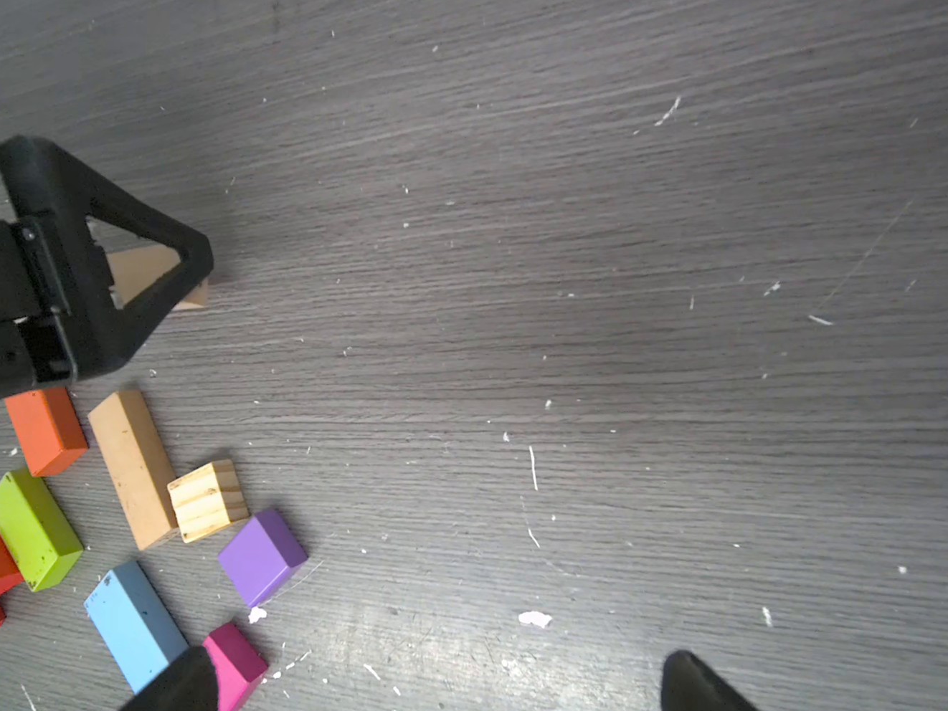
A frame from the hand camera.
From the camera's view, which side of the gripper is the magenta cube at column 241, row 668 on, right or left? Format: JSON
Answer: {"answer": "left"}
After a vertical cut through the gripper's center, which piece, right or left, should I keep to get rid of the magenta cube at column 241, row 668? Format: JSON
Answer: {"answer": "right"}
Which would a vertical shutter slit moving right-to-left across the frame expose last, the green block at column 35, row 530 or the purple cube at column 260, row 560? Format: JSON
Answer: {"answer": "the green block"}
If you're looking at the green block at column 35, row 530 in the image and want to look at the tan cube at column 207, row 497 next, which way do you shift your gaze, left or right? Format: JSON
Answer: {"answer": "right"}
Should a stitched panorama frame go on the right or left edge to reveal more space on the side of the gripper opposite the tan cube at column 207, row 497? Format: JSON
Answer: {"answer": "right"}
